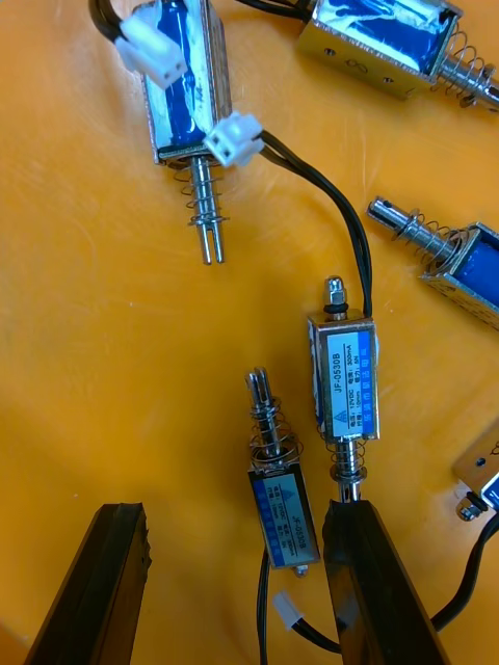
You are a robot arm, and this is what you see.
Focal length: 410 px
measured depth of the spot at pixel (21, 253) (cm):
10.2
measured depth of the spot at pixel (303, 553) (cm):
10.2
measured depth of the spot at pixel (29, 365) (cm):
10.7
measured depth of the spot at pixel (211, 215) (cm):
9.0
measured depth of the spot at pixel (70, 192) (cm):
9.9
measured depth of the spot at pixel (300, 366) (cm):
11.0
